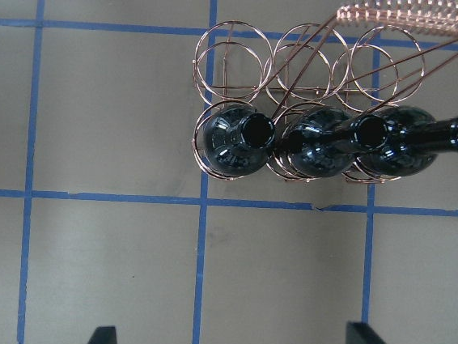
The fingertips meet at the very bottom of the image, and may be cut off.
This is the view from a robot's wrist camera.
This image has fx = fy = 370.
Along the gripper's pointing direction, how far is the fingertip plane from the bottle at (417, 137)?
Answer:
Approximately 18.7 centimetres.
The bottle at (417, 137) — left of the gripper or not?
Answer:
No.
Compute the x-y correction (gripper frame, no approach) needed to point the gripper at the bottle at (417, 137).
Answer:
18.4 centimetres to the right, then 9.3 centimetres up.
